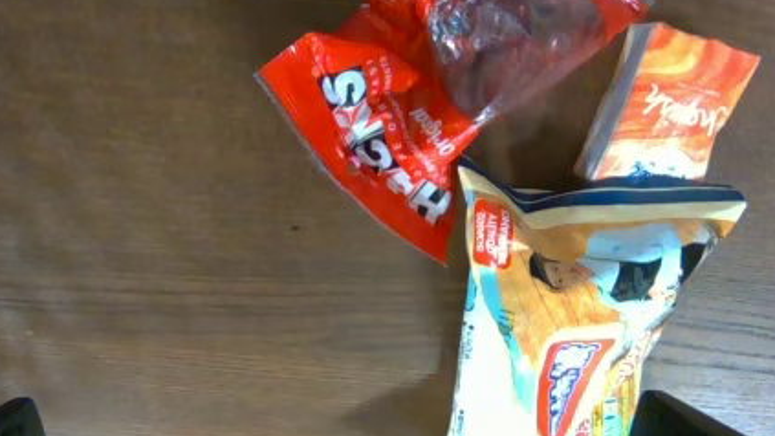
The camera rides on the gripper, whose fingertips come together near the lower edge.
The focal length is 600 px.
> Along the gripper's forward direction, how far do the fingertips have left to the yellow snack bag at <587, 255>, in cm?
About 14.4cm.
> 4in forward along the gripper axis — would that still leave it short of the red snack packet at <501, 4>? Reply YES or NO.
YES
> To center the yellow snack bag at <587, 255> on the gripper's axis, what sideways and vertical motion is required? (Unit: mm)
Go 102mm right and 50mm down.
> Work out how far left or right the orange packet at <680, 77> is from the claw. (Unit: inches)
It comes to 5.8in right.
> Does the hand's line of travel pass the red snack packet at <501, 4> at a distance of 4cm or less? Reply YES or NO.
NO
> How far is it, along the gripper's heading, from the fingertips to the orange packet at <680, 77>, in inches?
7.3in along the approach axis.
